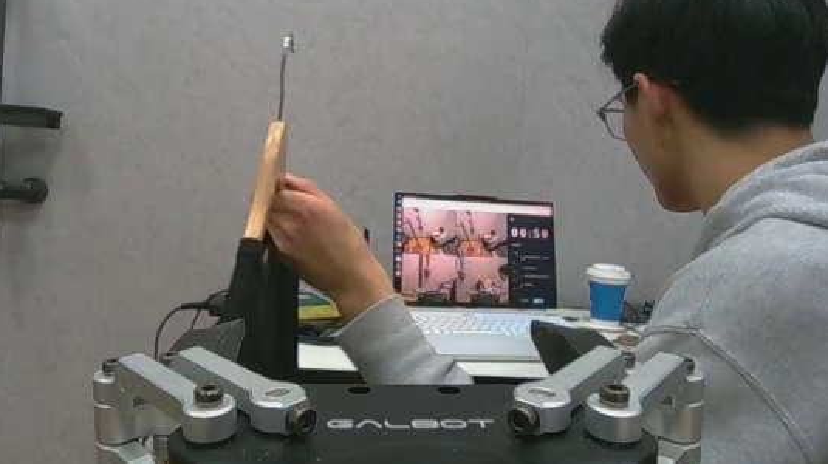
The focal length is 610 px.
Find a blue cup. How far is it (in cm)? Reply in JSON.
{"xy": [609, 280], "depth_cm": 125.8}
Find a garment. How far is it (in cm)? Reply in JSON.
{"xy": [763, 305], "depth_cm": 41.4}
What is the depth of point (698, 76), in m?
0.574
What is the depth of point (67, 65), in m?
1.367
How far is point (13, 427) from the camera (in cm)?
139.5
